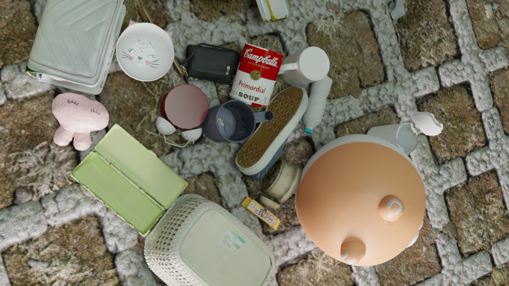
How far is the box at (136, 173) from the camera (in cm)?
98.7
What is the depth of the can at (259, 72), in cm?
107.1
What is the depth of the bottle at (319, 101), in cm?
115.9
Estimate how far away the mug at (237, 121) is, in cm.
105.5
